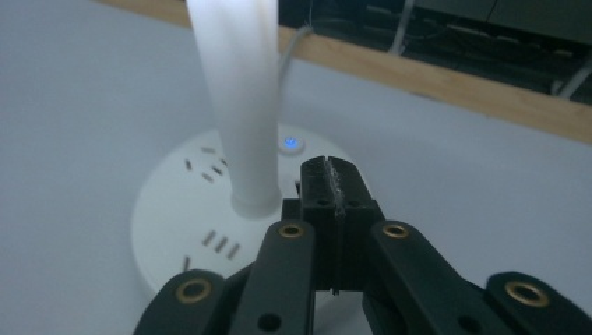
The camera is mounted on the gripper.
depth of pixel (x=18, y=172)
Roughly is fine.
About 7 inches

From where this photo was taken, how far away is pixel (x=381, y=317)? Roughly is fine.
About 3 inches

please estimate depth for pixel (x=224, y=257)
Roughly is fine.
About 5 inches

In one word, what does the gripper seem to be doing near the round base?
Reaching

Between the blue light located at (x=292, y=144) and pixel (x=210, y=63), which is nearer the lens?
Pixel (x=210, y=63)

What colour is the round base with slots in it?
White

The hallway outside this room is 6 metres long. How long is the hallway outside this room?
The hallway is 6 metres long.

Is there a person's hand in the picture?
No, none is visible.

